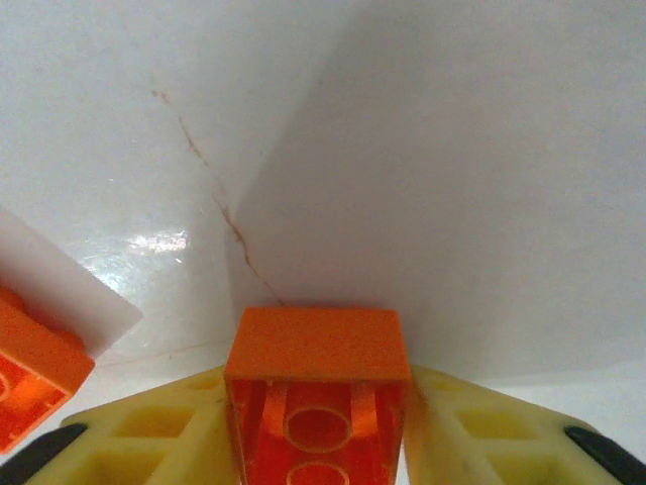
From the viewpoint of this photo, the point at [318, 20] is 6.2 centimeters away.
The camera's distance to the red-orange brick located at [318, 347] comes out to 7.5 centimeters.
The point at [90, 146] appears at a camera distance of 7.2 centimeters.
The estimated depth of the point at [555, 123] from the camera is 6.8 centimeters.
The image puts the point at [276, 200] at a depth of 7.6 centimeters.
